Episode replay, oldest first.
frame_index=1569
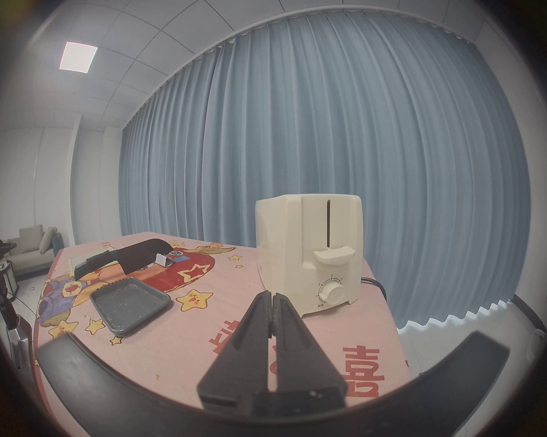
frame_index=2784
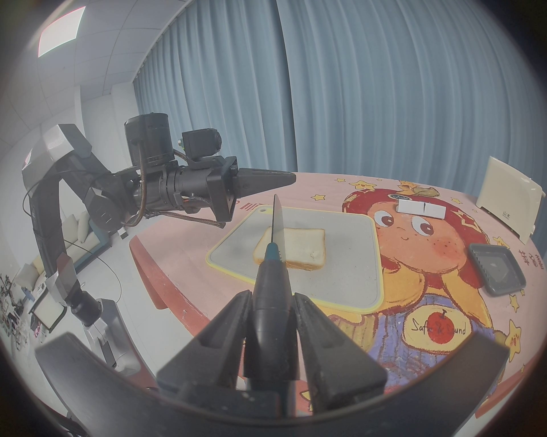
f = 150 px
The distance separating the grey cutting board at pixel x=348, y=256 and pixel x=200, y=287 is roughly 20.9 centimetres.
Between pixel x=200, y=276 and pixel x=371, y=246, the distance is 25.8 centimetres.
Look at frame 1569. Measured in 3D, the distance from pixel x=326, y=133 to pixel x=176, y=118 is 166.6 centimetres.
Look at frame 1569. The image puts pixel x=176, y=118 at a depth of 132.2 centimetres.
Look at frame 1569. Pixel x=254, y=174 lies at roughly 101.3 centimetres from the camera.
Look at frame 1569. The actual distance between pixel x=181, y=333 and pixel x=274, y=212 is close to 19.7 centimetres.
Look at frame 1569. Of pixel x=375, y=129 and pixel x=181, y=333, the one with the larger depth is pixel x=375, y=129.
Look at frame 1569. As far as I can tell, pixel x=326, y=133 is 80.6 centimetres from the camera.
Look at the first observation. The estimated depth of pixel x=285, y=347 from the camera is 4.9 centimetres.
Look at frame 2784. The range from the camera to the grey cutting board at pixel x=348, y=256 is 18.8 centimetres.
